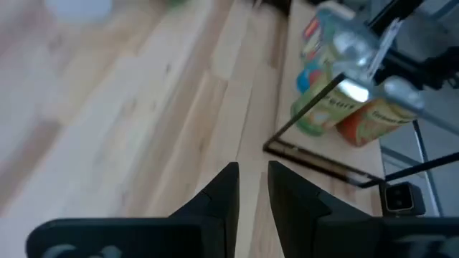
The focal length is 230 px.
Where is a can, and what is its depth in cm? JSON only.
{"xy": [348, 97], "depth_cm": 27.6}
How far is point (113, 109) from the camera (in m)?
0.316
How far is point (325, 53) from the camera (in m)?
0.340
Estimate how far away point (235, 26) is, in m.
0.495
